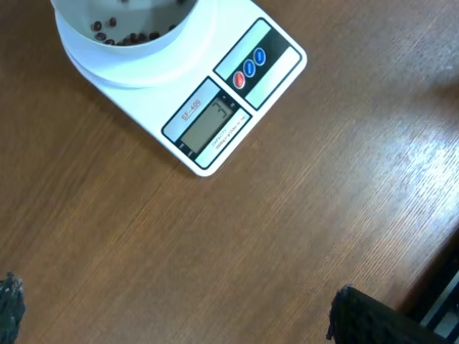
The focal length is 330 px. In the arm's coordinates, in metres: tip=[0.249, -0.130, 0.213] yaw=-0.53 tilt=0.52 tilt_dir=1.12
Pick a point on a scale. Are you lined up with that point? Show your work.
Scale: at (198, 90)
Going straight down, the gripper lands at: (192, 235)
Error right in the picture ≈ 0.006 m
Error up in the picture ≈ 0.132 m
Picture right, in the arm's axes = (cos(yaw), sin(yaw)) = (cos(-0.53), sin(-0.53)) = (0.863, -0.506)
Picture up, in the arm's axes = (-sin(yaw), cos(yaw)) = (0.506, 0.863)
Move = error right × picture right + error up × picture up = 0.006 × (0.863, -0.506) + 0.132 × (0.506, 0.863) = (0.072, 0.111) m
Goal = tip + move = (0.249, -0.130) + (0.072, 0.111) = (0.321, -0.019) m
Distance to move = √(0.072² + 0.111²) = 0.132 m
Lined up (within 0.02 m)? 0.132 ≥ 0.02, so no
